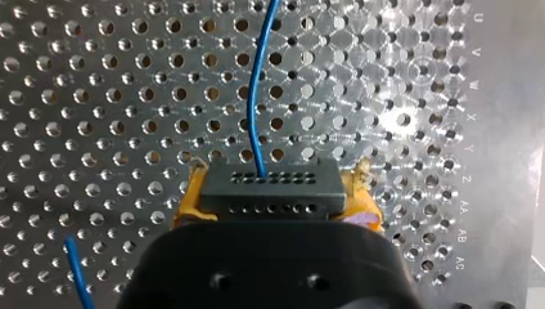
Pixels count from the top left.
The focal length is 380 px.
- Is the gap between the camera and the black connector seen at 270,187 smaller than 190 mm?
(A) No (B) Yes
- (B)
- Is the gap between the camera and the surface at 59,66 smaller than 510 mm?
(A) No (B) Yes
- (B)
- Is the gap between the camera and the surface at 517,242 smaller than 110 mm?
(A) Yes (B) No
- (B)
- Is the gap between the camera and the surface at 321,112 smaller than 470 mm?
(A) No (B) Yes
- (B)
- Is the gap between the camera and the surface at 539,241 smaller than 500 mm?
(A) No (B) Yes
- (B)
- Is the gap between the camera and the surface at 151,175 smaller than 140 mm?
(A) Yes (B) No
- (B)
